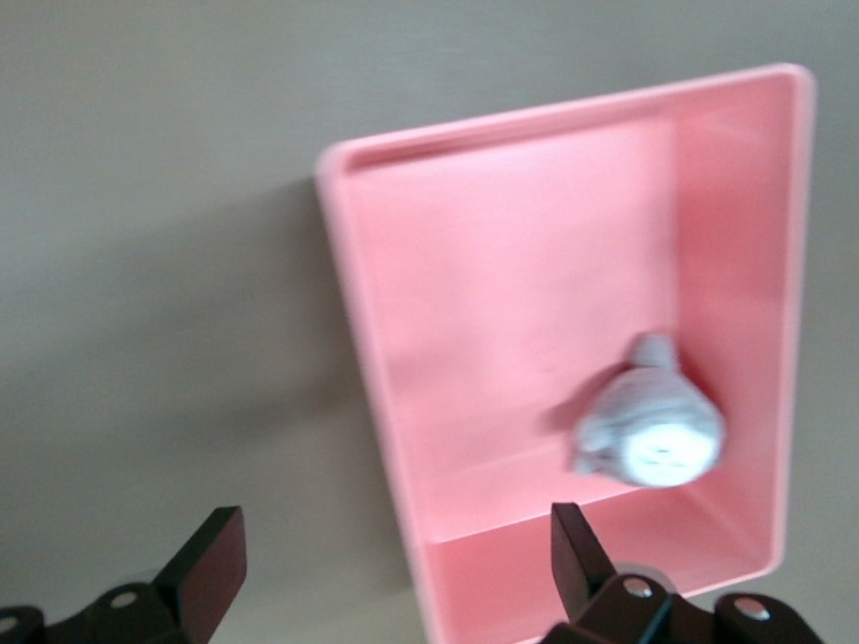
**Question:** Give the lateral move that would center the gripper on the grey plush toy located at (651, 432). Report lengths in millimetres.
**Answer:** right by 154mm

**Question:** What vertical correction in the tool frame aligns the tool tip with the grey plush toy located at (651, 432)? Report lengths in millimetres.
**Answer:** down by 30mm

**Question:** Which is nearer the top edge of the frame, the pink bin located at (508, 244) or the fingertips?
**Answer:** the pink bin located at (508, 244)

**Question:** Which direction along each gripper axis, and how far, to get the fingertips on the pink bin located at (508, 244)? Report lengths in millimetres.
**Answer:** right by 63mm / up by 91mm / forward by 198mm

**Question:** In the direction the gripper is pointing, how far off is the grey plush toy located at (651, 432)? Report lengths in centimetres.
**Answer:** about 16.7cm

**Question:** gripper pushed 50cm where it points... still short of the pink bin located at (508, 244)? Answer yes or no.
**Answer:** no

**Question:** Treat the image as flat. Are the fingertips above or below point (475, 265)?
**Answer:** below

